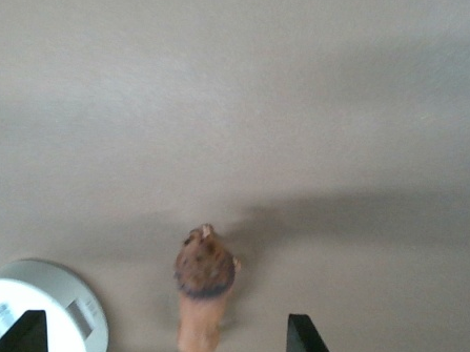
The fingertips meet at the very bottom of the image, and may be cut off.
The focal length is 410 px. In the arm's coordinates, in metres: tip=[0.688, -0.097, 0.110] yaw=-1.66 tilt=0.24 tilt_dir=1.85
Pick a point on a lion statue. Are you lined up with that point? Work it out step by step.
Lion statue: pixel (204, 290)
Going straight down, the gripper lands at: (197, 282)
Offset right in the image ~ 0.003 m
Offset up in the image ~ -0.005 m
Image right, in the arm's axes = (cos(yaw), sin(yaw)) = (cos(-1.66), sin(-1.66)) = (-0.089, -0.996)
Image up, in the arm's axes = (-sin(yaw), cos(yaw)) = (0.996, -0.089)
Move = offset right * image right + offset up * image up = 0.003 * (-0.089, -0.996) + (-0.005) * (0.996, -0.089) = (-0.005, -0.003) m
Target = tip + move = (0.688, -0.097) + (-0.005, -0.003) = (0.683, -0.100) m
Length of the move = sqrt((-0.005)**2 + (-0.003)**2) = 0.006 m
Lined up (within 0.02 m)? 0.006 < 0.02, so yes
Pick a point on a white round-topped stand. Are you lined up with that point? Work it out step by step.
White round-topped stand: pixel (66, 346)
Going straight down, the gripper lands at: (197, 282)
Offset right in the image ~ -0.106 m
Offset up in the image ~ -0.073 m
Image right, in the arm's axes = (cos(yaw), sin(yaw)) = (cos(-1.66), sin(-1.66)) = (-0.089, -0.996)
Image up, in the arm's axes = (-sin(yaw), cos(yaw)) = (0.996, -0.089)
Move = offset right * image right + offset up * image up = -0.106 * (-0.089, -0.996) + (-0.073) * (0.996, -0.089) = (-0.063, 0.112) m
Target = tip + move = (0.688, -0.097) + (-0.063, 0.112) = (0.625, 0.015) m
Length of the move = sqrt((-0.063)**2 + 0.112**2) = 0.129 m
Lined up (within 0.02 m)? 0.129 >= 0.02, so no
